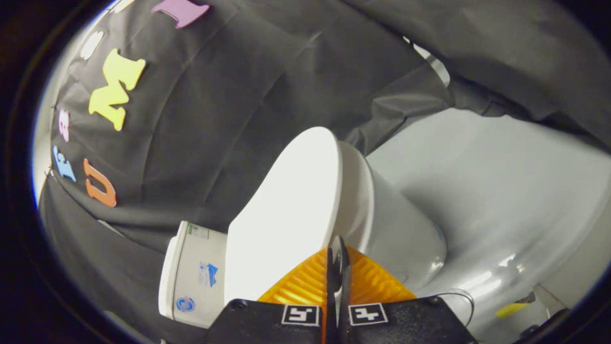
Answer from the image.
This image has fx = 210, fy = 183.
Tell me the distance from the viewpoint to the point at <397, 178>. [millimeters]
It's roughly 726 mm from the lens.
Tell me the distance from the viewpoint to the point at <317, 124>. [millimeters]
It's roughly 937 mm from the lens.
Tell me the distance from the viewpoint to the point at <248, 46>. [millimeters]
It's roughly 658 mm from the lens.
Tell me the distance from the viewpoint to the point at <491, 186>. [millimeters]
It's roughly 382 mm from the lens.
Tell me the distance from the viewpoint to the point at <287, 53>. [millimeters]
It's roughly 706 mm from the lens.
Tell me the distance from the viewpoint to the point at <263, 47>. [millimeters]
It's roughly 672 mm from the lens.
